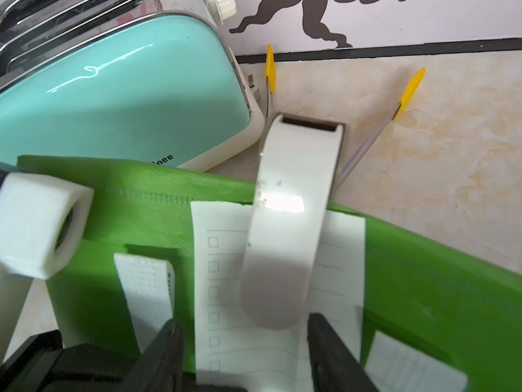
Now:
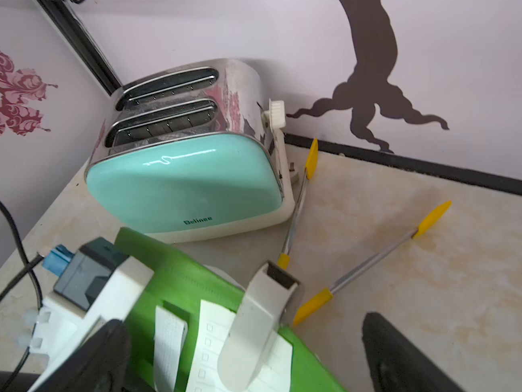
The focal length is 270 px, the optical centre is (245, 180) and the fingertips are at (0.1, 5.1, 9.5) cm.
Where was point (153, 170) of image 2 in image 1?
[73, 96]
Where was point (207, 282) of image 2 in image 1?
[186, 189]
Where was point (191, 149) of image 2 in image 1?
[120, 49]
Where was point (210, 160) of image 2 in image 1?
[151, 61]
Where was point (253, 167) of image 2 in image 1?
[212, 62]
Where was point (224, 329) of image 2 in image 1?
[238, 236]
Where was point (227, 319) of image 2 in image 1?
[239, 219]
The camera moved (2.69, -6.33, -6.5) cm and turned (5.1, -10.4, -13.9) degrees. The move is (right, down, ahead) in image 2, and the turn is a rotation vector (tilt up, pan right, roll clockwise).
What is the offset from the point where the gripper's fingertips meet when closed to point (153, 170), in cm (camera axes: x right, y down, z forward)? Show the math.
In image 1: (73, 96)
Lens distortion: small
With the camera's turn undone = (73, 96) rotated by (-5.1, 10.4, 13.9) degrees = (157, 98)
Shift in y = 98 - 170 = -72 px
Pixels from centre = 98 - 180 = -82 px
Depth = (focal length * move down - pixels from centre * move ahead) / shift = (270 * (-6.33) - (-82) * (-6.5)) / (-72) = (-1709.1 - 533) / (-72) = -2242.1 / (-72) = 31.1 cm
Right of the camera ~ -10.6 cm
Down from the camera ~ -1.0 cm
From the fingertips = (right, down, depth) - fingertips = (-10.6, -1.0, 31.1) - (0.1, 5.1, 9.5) = (-10.7, -6.1, 21.6) cm
Would the fingertips close on that exact spot? no
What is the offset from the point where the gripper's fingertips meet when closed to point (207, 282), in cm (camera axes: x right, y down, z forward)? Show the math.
In image 1: (186, 189)
Lens distortion: small
With the camera's turn undone = (186, 189) rotated by (-5.1, 10.4, 13.9) degrees = (232, 204)
Shift in y = 204 - 282 = -78 px
Pixels from centre = 204 - 180 = 24 px
Depth = (focal length * move down - pixels from centre * move ahead) / shift = (270 * (-6.33) - 24 * (-6.5)) / (-78) = (-1709.1 - (-156)) / (-78) = -1553.1 / (-78) = 19.9 cm
Right of the camera ~ -2.8 cm
Down from the camera ~ 7.1 cm
From the fingertips = (right, down, depth) - fingertips = (-2.8, 7.1, 19.9) - (0.1, 5.1, 9.5) = (-2.9, 2.0, 10.4) cm
Would the fingertips close on that exact spot? no
